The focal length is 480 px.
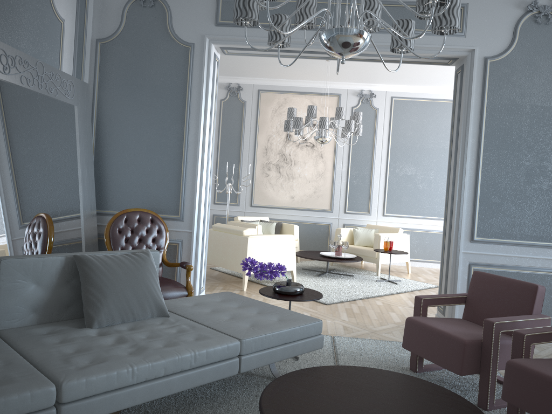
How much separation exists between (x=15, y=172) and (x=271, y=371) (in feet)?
6.23

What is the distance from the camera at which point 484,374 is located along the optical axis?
7.94ft

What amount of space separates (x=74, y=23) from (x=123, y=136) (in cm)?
91

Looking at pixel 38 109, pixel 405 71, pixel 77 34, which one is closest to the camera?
pixel 38 109

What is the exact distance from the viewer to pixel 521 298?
2.67m

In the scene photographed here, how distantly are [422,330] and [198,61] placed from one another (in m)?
2.63

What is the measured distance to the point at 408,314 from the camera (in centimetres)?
433

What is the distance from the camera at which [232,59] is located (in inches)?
252

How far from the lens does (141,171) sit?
392cm

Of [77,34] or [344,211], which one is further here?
[344,211]

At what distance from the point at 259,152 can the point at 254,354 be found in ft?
18.0

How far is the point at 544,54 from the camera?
3.67 meters

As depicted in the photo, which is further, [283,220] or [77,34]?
[283,220]

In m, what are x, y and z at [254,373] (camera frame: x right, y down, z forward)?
(-0.12, 0.98, 2.69)

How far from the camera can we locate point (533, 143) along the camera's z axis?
12.1 ft

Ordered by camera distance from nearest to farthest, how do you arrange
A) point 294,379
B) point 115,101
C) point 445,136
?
point 294,379 → point 115,101 → point 445,136

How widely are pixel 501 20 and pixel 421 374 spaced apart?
2711mm

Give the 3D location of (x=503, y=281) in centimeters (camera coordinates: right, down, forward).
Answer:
(133, 49, 280)

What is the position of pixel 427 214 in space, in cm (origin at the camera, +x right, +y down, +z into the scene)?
(233, 25, 732)

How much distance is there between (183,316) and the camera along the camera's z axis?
247cm

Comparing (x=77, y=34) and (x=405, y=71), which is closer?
(x=77, y=34)

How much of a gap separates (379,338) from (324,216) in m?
3.98

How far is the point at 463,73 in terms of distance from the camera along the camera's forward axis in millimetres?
3794
